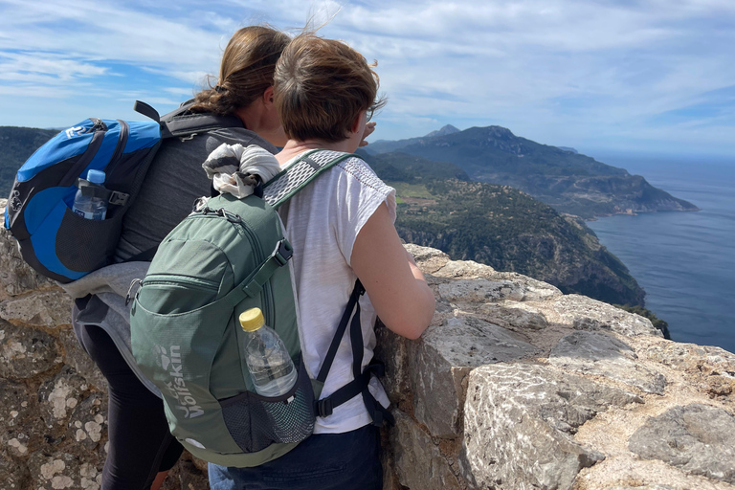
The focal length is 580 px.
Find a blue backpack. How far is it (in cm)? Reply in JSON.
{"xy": [70, 164], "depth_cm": 119.3}
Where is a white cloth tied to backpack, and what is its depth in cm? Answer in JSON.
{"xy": [239, 168], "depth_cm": 105.2}
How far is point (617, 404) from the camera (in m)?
1.052
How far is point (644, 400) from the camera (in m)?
1.065
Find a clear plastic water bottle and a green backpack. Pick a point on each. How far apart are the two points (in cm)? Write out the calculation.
Clear plastic water bottle: at (266, 356), depth ≈ 97.9 cm
Green backpack: at (213, 337), depth ≈ 93.9 cm
Difference across the image ≈ 8.8 cm
Depth difference = 97.9 - 93.9 = 4.0 cm
Distance = √(difference across the image² + depth difference²) = √(8.8² + 4.0²) = 9.7 cm
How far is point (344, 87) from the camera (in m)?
1.056
